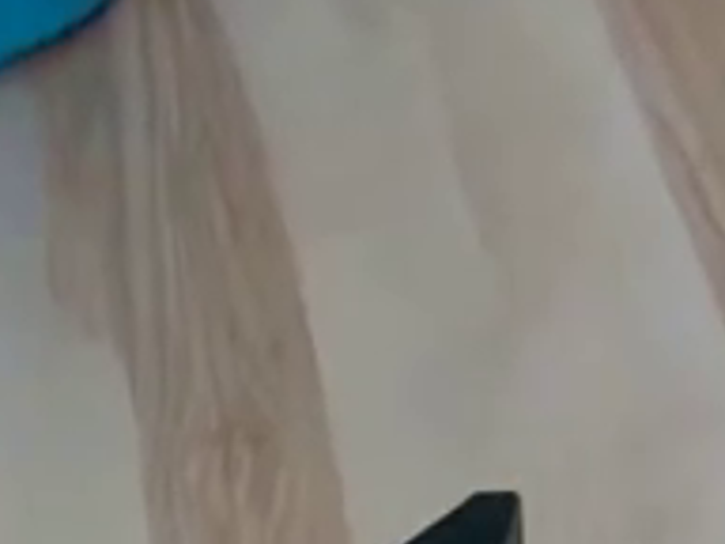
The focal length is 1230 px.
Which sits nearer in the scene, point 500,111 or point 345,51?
point 500,111

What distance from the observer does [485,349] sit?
0.261 meters

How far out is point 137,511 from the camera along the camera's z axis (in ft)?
0.935

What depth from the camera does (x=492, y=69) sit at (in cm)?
29.8

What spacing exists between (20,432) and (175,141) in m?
0.083

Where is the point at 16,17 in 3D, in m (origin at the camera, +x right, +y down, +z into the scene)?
(-0.090, -0.068, 0.361)

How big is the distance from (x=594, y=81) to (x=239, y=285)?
9.6 cm

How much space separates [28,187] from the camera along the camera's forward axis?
1.165 feet

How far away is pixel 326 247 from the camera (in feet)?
0.969

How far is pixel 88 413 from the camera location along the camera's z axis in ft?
1.005

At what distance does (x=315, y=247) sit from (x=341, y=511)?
0.068 metres

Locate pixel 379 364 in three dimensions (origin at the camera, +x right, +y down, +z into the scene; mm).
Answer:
(5, 20, 272)

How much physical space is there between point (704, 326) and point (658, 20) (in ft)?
0.267

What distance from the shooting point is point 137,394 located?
30.1 cm

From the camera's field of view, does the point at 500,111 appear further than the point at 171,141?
No

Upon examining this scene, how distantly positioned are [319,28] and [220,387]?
0.101 meters

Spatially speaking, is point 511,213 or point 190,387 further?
point 190,387

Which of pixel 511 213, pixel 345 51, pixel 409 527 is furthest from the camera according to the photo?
pixel 345 51

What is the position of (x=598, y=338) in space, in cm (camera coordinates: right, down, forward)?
(4.9, 1.4, 24.9)

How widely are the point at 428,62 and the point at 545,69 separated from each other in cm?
3.3

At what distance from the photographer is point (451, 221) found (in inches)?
11.09

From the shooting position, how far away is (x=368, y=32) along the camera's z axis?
0.324m

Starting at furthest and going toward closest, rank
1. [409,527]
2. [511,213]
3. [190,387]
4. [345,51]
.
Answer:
1. [345,51]
2. [190,387]
3. [511,213]
4. [409,527]
